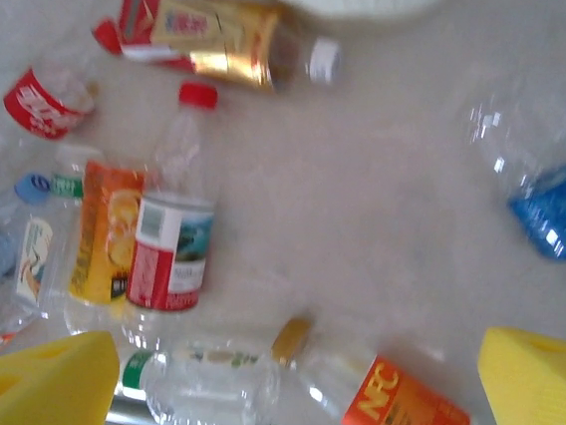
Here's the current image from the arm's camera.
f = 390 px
[INFO] the orange-labelled bottle seen at (400,411) lateral displacement from the fingertips: right: 7 cm
[INFO] the blue bottle seen at (564,212) lateral displacement from the fingertips: right: 16 cm
[INFO] TCP to the orange-labelled bottle seen at (400,411) along tool axis: 11 cm
[INFO] Cam view up-or-down from the gripper's centerline for the orange-labelled bottle seen at (400,411): down
